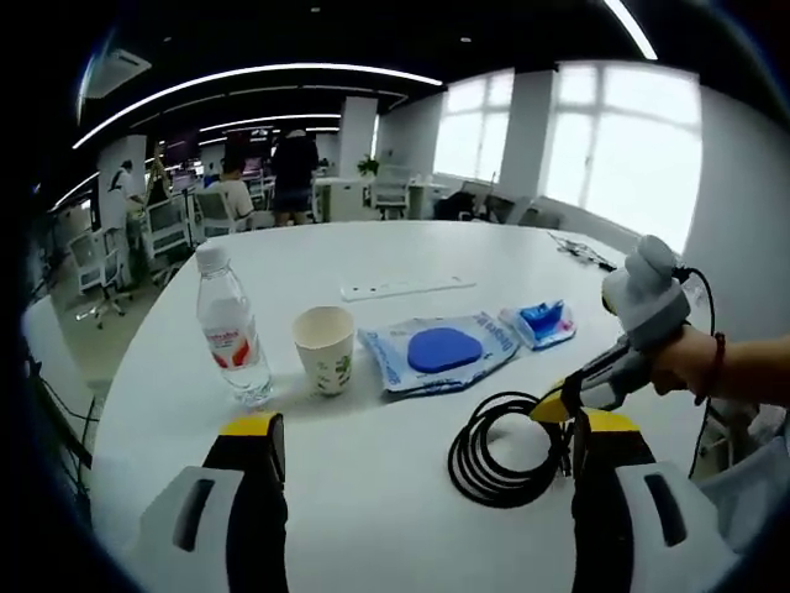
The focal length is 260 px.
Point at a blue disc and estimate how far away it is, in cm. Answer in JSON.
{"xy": [442, 349], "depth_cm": 34.7}
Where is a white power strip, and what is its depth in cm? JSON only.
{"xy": [363, 290], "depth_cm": 48.8}
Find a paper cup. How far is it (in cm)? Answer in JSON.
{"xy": [322, 328], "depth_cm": 27.7}
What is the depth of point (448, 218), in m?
2.640
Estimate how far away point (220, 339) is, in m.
0.178
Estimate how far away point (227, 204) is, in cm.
158.3
